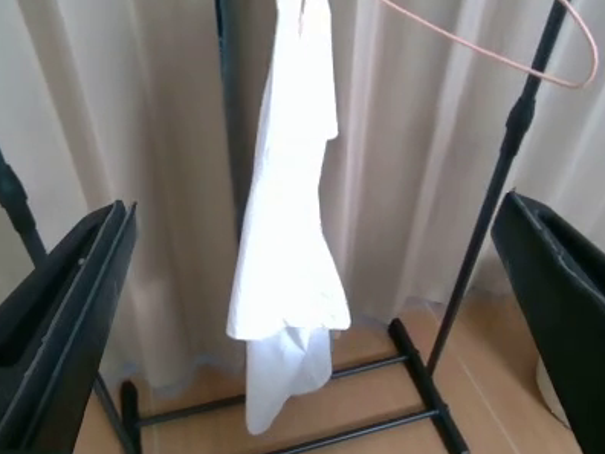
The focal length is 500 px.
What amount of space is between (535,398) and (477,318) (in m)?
0.282

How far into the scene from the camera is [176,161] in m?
0.913

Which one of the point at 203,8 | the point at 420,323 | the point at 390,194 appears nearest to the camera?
the point at 203,8

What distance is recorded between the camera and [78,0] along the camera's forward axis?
0.648 meters

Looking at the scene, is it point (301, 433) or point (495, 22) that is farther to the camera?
point (301, 433)

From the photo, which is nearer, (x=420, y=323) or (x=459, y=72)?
(x=459, y=72)

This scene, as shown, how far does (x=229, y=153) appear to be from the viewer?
92.8 cm

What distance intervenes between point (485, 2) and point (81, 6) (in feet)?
2.049

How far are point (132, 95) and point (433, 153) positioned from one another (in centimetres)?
58.8

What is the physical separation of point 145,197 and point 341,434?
75.0 centimetres

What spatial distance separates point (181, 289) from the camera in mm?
1154

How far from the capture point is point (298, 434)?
48.43 inches

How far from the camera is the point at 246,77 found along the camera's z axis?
81.6 cm

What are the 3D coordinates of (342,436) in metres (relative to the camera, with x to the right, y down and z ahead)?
(0.098, 0.516, 1.212)

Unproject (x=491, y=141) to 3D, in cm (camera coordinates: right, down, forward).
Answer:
(38.6, -17.6, 104.1)

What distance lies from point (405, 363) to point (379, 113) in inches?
29.60

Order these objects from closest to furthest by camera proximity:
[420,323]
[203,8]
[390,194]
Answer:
[203,8]
[390,194]
[420,323]

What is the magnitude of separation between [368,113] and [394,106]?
0.050 m

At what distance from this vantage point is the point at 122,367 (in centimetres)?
129.2

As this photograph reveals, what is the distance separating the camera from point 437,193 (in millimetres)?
1125

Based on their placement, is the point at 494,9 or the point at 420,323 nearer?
the point at 494,9

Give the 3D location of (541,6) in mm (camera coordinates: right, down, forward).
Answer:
(392, -362, 836)

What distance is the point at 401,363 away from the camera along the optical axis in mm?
1398
